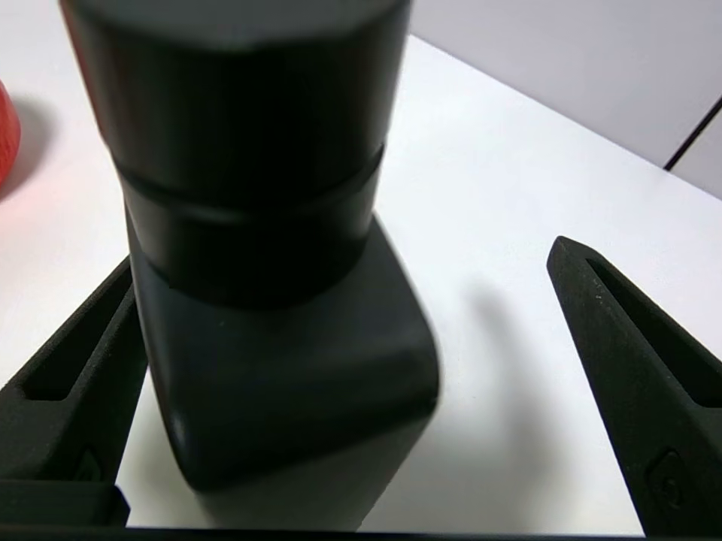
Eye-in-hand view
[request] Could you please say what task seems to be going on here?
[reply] The gripper seems to be positioned to grasp a black, bottle-like object.
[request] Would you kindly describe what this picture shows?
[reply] A black object with a rounded cylindrical top and a squarish body stands on a white surface between two dark gripper fingers, with part of something red at the left edge.
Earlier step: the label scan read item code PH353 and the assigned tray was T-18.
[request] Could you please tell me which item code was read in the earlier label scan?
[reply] The item code read was PH353.
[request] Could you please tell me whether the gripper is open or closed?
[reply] It is open.
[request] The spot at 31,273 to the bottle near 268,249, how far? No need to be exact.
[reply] ~7 in.
